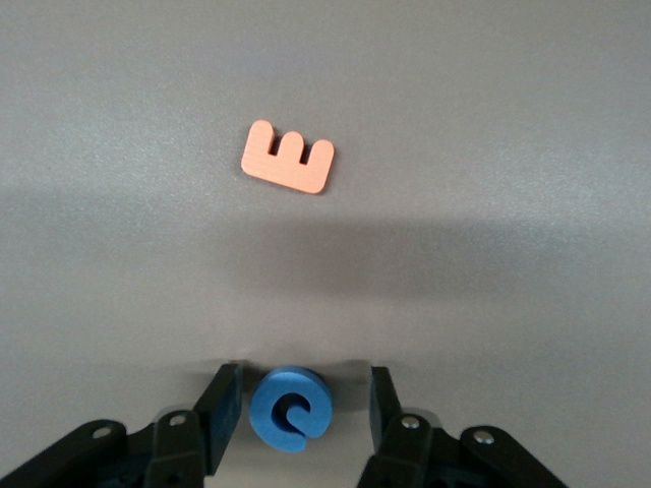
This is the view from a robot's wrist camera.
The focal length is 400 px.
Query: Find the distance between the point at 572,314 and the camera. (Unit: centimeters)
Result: 16.5 centimeters from the camera.
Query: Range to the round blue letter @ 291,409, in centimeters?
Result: The camera is 15.5 centimeters from the round blue letter @ 291,409.
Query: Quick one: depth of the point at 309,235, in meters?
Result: Depth: 0.156 meters.
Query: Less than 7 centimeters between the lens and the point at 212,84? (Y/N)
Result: N
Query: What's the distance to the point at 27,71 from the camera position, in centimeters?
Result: About 14.5 centimeters from the camera.
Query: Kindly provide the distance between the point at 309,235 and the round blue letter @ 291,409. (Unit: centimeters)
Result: About 6.9 centimeters.
